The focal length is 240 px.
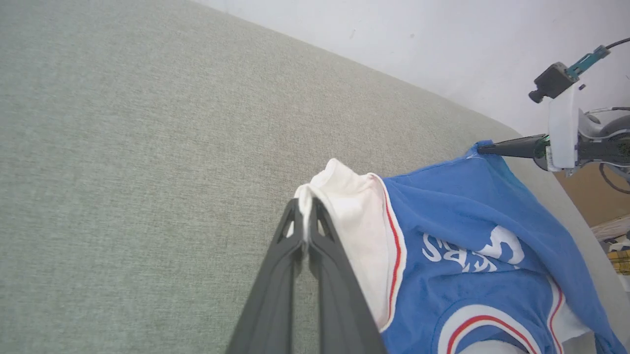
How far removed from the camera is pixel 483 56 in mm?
573

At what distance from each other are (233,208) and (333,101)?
0.188 metres

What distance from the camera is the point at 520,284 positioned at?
256 millimetres

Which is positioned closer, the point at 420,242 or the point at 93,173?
the point at 93,173

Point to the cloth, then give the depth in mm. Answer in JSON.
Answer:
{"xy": [467, 235], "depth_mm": 244}

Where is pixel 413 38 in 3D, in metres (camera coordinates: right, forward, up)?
(0.223, 0.532, 0.337)

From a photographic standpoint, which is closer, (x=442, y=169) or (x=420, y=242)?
(x=420, y=242)

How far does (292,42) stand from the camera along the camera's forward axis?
358mm

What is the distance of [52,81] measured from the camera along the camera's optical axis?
0.578 feet

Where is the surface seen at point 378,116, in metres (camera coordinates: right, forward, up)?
(0.084, 0.317, 0.094)

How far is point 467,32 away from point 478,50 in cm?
6.6

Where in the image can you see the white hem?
(306, 209)

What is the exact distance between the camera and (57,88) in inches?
6.87

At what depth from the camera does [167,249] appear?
153 mm

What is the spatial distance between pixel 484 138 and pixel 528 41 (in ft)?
1.101

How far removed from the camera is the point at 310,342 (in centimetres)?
16.4

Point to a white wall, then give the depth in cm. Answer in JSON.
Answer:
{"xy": [443, 44], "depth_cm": 54.5}

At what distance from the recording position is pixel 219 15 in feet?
1.073

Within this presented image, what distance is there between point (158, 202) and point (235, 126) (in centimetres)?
9.1

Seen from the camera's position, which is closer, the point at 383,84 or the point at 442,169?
the point at 442,169
